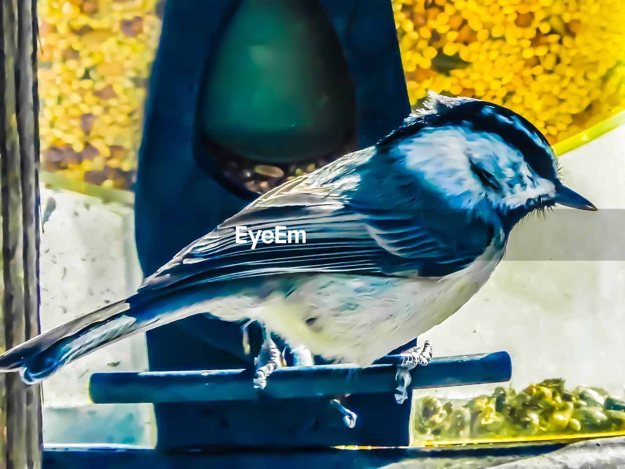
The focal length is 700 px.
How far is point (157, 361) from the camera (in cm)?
15.3
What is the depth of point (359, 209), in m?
0.145
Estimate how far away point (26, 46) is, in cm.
14.8
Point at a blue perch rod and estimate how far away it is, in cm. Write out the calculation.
Position in the image: (292, 379)
Opposite edges: (89, 389), (511, 370)
Span in pixels = sqrt((511 - 89)**2 + (389 - 370)**2) = 422 px
Real span ~ 8.7 cm
Depth = focal length * real span / span in pixels = 700 * 8.7 / 422 = 14.4 cm
